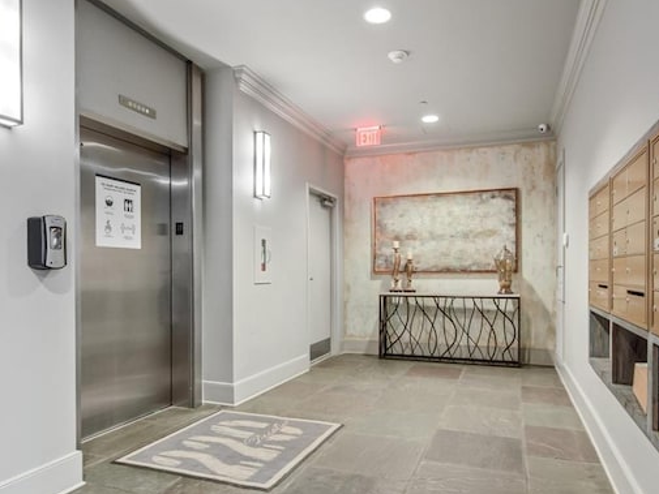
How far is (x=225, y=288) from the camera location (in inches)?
153

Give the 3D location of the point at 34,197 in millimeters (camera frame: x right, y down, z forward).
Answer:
(-1380, -232, 2292)

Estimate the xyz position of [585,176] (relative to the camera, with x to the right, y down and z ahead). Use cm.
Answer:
(179, -49, 330)

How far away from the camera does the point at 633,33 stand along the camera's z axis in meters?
2.01

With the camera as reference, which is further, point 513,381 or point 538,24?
point 513,381

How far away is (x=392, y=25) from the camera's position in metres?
3.12

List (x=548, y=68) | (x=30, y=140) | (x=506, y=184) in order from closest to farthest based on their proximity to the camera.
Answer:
(x=30, y=140), (x=548, y=68), (x=506, y=184)

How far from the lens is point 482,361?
5491 millimetres

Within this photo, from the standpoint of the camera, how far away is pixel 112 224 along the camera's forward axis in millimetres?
3302

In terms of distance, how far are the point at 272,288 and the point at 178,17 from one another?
236 centimetres

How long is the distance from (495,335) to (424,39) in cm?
362

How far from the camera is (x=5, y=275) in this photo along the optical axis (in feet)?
7.09

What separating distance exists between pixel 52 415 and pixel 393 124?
165 inches

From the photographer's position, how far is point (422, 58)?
3.60 m

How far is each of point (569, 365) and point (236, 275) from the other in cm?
298

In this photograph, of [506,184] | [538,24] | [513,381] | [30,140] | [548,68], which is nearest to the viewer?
[30,140]

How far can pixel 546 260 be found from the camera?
548 centimetres

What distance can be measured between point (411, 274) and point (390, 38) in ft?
10.7

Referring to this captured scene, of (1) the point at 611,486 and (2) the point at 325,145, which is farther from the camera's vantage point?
(2) the point at 325,145

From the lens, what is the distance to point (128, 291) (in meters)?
3.42

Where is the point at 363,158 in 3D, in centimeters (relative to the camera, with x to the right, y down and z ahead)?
(45, -117, 630)

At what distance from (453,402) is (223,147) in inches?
110
